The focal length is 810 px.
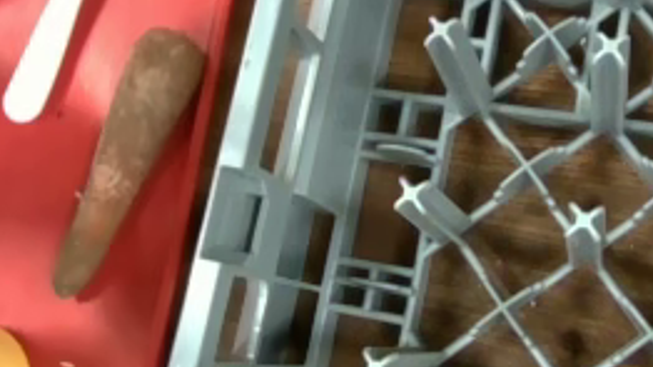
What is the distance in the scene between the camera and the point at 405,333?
31.4 centimetres

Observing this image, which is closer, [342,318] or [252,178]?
[252,178]

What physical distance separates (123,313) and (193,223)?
0.165 feet

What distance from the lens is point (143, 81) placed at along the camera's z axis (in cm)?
35.9

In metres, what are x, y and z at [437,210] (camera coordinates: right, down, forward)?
(0.038, 0.009, 0.269)

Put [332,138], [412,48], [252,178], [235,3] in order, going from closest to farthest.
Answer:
[252,178] < [332,138] < [412,48] < [235,3]

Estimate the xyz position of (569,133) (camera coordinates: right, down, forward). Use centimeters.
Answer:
(9.8, -2.0, 31.7)

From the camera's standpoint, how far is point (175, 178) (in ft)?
1.209

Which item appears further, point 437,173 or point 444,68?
point 437,173

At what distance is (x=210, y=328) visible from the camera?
9.95 inches

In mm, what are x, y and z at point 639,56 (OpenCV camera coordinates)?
(126, -51, 311)

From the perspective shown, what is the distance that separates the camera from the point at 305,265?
318 millimetres

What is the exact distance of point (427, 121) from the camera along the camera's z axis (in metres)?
0.338

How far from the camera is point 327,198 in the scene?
0.318 meters

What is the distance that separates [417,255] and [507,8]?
0.359 ft

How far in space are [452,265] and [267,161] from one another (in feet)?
0.276

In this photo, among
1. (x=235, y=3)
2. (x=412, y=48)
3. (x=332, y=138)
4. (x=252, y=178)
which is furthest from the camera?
(x=235, y=3)

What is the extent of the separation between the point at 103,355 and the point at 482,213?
177 mm

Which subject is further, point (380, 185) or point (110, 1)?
point (110, 1)

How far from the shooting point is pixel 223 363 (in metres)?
0.267

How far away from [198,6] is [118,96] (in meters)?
0.059

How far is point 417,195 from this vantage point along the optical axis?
0.247m
